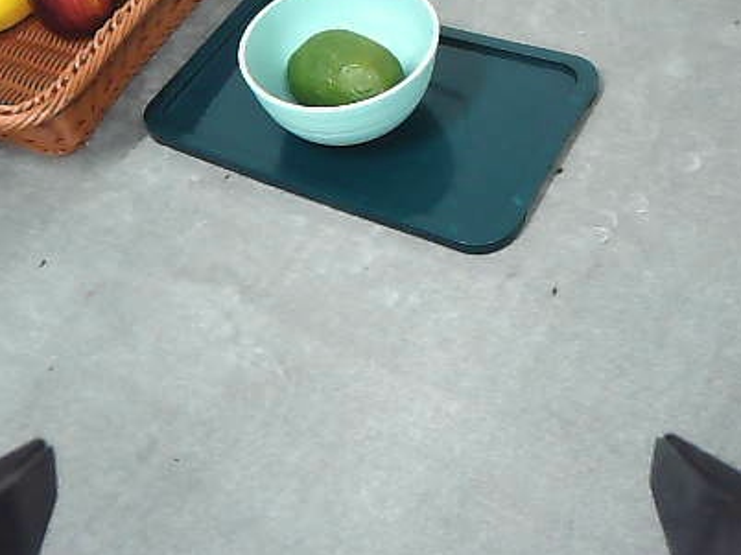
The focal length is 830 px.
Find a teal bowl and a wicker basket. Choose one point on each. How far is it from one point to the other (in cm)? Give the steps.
Teal bowl: pixel (378, 8), depth ≈ 51.6 cm
Wicker basket: pixel (41, 106), depth ≈ 48.8 cm
Gap in the image plane ≈ 20.9 cm
Depth gap = 51.6 - 48.8 = 2.8 cm
Total distance = sqrt(gap in the image plane^2 + depth gap^2) = sqrt(20.9^2 + 2.8^2) = 21.1 cm
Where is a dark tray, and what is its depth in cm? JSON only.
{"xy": [456, 176], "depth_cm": 49.0}
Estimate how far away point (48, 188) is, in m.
0.538
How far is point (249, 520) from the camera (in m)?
0.388
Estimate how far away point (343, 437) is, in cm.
40.6
